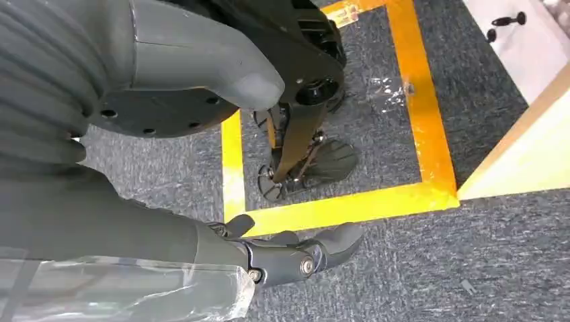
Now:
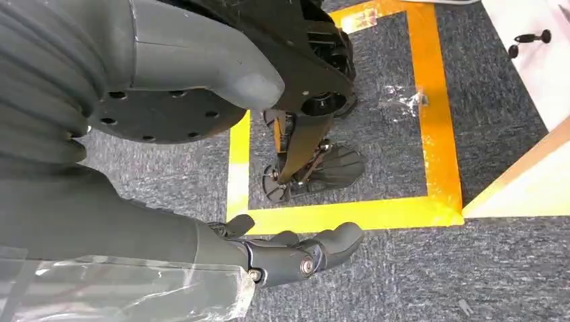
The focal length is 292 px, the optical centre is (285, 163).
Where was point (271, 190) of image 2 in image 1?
[267, 189]
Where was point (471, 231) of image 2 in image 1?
[467, 213]
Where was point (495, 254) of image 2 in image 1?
[492, 233]
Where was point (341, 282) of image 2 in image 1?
[345, 275]
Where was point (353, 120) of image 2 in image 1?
[342, 114]
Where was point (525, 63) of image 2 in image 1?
[504, 46]
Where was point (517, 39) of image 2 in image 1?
[494, 22]
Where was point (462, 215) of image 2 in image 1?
[456, 197]
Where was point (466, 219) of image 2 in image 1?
[461, 201]
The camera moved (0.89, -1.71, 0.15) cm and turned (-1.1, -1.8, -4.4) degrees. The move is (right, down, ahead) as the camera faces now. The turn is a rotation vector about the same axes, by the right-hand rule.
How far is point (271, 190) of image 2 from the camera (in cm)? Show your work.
Same point in image 1: (267, 189)
Lens distortion: small
Corrected for the turn = (267, 189) rotated by (1.1, 1.8, 4.4) degrees = (274, 182)
Shift in y = 182 − 190 = -8 px, too small to triangulate
Depth by eye ≈ 73.6 cm
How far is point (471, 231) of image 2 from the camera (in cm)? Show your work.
Same point in image 1: (467, 213)
Lens distortion: small
Corrected for the turn = (467, 213) rotated by (1.1, 1.8, 4.4) degrees = (475, 223)
Shift in y = 223 − 231 = -8 px, too small to triangulate
Depth by eye ≈ 55.8 cm
